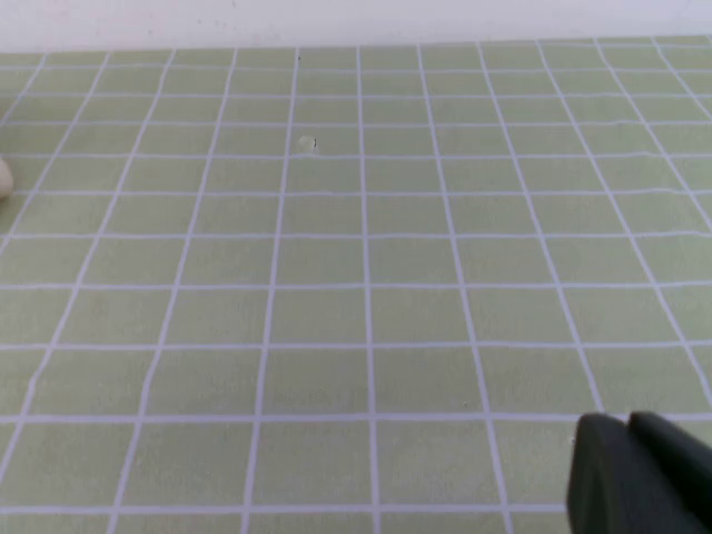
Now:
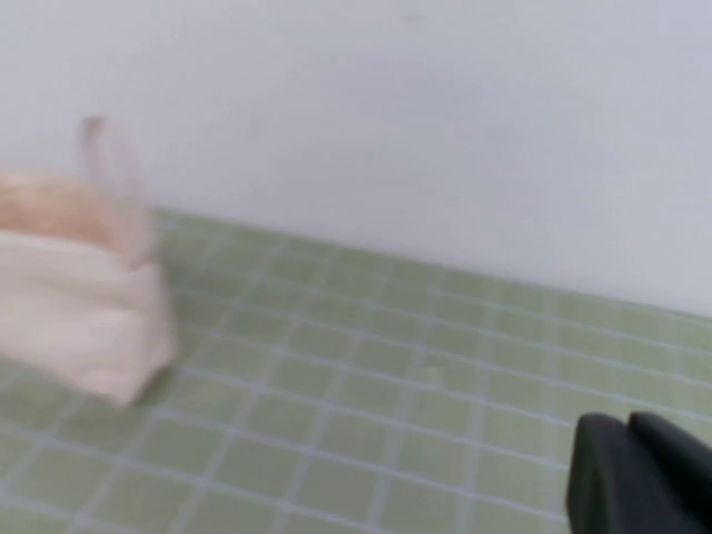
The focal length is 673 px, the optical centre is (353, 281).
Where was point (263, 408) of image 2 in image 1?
[118, 214]
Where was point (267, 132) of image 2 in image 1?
out of view
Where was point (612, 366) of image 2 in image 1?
[479, 101]
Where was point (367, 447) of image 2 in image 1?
[240, 224]
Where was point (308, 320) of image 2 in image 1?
[153, 126]
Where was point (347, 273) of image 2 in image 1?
[188, 73]
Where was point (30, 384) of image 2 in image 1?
out of view
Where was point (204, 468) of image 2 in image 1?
[63, 281]
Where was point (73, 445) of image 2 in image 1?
out of view
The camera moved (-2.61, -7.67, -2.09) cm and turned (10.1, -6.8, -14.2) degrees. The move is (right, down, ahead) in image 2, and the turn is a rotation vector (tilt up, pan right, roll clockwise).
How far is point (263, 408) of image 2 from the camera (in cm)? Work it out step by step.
Same point in image 1: (118, 214)
Lens distortion: small
Corrected for the turn = (118, 214) rotated by (-10.1, 6.8, 14.2) degrees = (214, 288)
Parallax in y = 288 - 408 = -120 px
Pixels from centre = 288 - 281 = 7 px
Depth = (focal length * move down - pixels from centre * move ahead) / parallax = (673 * (-7.67) - 7 * (-2.09)) / (-120) = (-5161.91 - (-14.63)) / (-120) = -5147.28 / (-120) = 42.9 cm
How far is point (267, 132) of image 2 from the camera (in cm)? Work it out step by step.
Same point in image 1: out of view, so can't triangulate
Depth: about 57.3 cm
